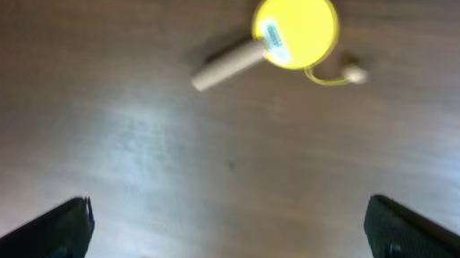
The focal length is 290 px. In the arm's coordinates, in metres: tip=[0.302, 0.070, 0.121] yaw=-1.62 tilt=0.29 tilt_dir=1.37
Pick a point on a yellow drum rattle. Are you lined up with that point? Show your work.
Yellow drum rattle: pixel (296, 20)
Spot straight below the gripper: (280, 87)
Offset right in the picture ≈ 0.009 m
Offset up in the picture ≈ 0.048 m
Picture right, in the arm's axes = (cos(yaw), sin(yaw)) = (cos(-1.62), sin(-1.62)) = (-0.049, -0.999)
Picture up, in the arm's axes = (-sin(yaw), cos(yaw)) = (0.999, -0.049)
Move = offset right × picture right + offset up × picture up = 0.009 × (-0.049, -0.999) + 0.048 × (0.999, -0.049) = (0.048, -0.011) m
Target = tip + move = (0.302, 0.070) + (0.048, -0.011) = (0.350, 0.059) m
Distance to move = √(0.048² + (-0.011)²) = 0.049 m
Lined up (within 0.02 m)? 0.049 ≥ 0.02, so no
